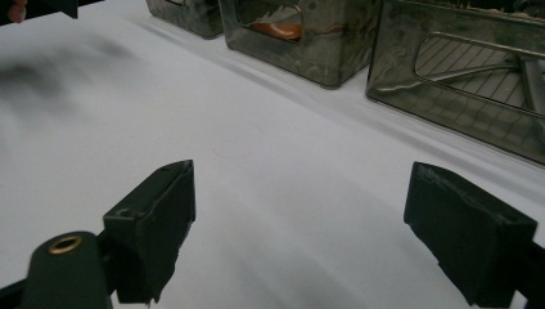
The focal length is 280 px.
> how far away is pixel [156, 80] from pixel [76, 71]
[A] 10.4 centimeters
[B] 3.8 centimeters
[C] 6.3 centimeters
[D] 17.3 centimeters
A
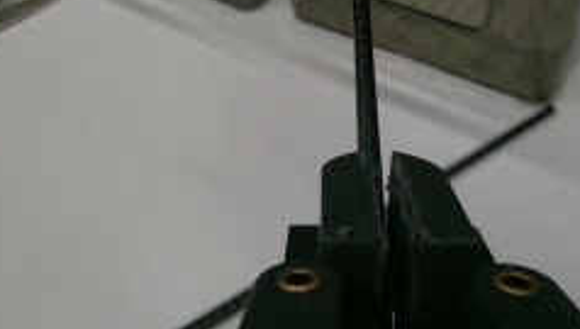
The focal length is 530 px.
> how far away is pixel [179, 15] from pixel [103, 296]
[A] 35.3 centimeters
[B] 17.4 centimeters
B
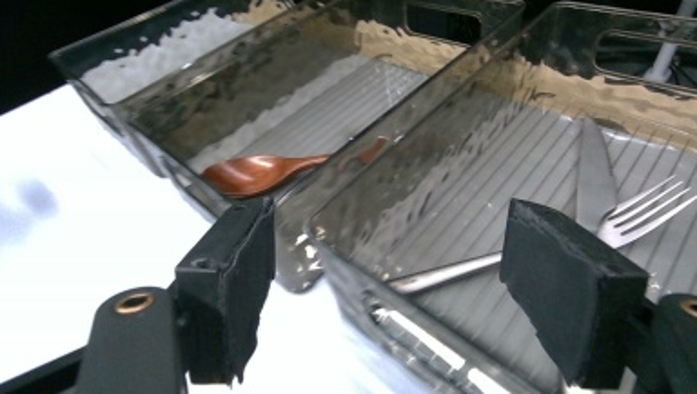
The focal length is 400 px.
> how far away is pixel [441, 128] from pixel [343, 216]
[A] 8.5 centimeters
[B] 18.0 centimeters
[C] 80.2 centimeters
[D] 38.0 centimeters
A
